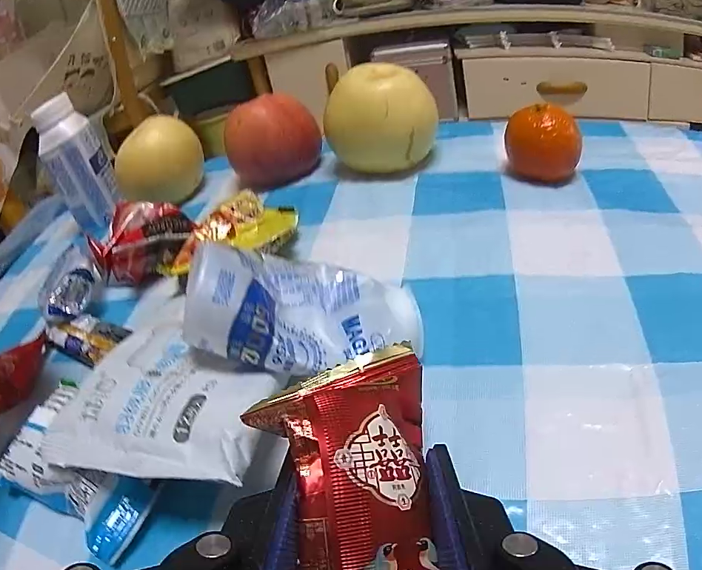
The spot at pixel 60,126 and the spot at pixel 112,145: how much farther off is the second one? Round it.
96 centimeters

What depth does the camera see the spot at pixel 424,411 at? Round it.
17 centimeters

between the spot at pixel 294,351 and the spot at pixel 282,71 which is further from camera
The spot at pixel 282,71

